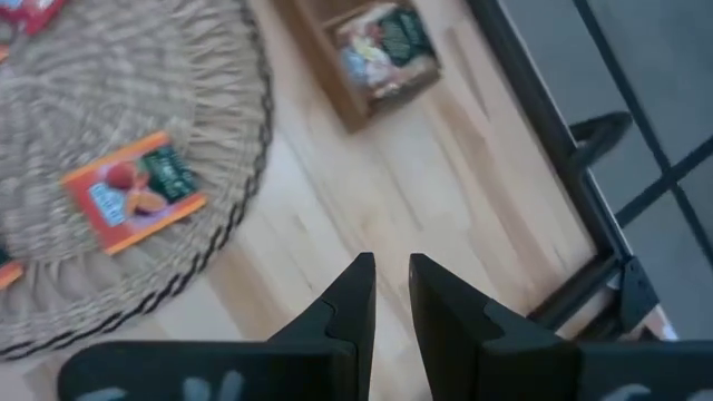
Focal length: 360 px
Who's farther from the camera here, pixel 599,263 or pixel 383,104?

pixel 599,263

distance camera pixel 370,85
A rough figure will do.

30cm

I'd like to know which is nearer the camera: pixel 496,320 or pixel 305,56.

pixel 496,320

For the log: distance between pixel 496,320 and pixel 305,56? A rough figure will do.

30cm

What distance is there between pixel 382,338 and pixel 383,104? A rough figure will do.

20cm

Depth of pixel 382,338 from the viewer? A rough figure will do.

33cm

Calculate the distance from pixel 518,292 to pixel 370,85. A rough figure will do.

26cm

